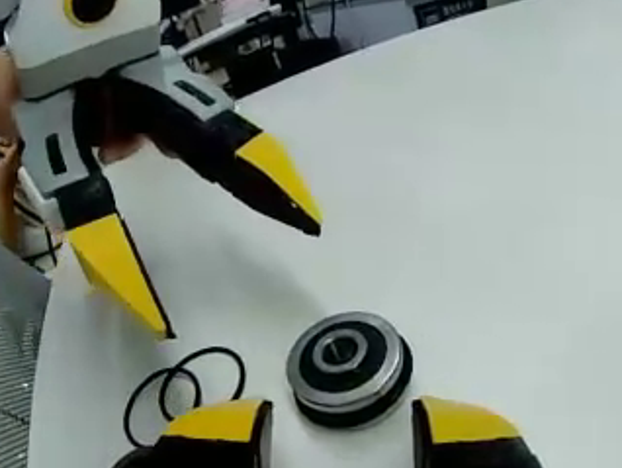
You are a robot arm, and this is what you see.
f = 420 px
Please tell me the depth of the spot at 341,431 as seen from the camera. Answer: 13.4 cm
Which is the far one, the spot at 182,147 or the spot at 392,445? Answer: the spot at 182,147
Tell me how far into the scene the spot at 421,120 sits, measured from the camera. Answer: 33.4 cm
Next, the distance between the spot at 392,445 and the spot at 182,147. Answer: 15.3 cm
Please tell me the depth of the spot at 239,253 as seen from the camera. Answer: 25.3 cm
